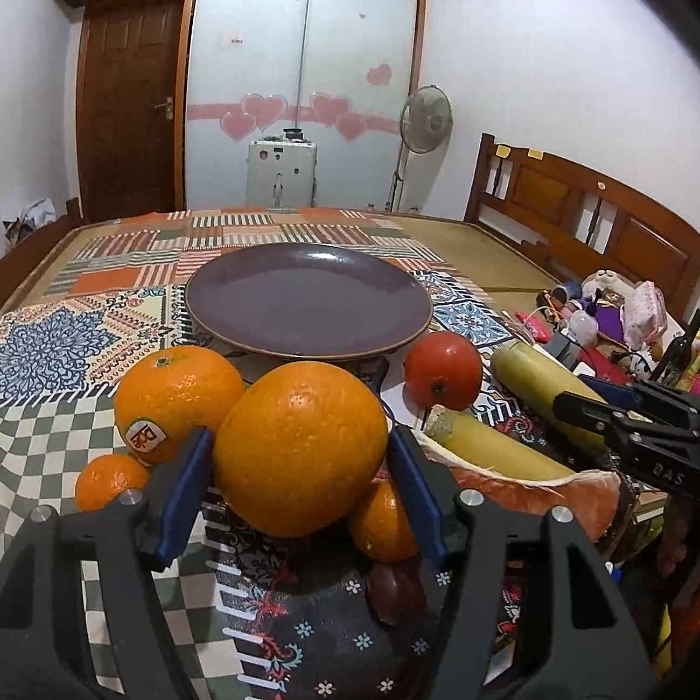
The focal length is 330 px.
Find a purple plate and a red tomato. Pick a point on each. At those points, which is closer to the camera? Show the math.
Purple plate: pixel (282, 300), depth ≈ 26.4 cm
Red tomato: pixel (443, 365), depth ≈ 16.8 cm
Compare the depths: 16.8 < 26.4
Closer: red tomato
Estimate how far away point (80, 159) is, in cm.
187.2
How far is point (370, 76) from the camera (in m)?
1.593
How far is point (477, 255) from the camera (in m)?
1.083
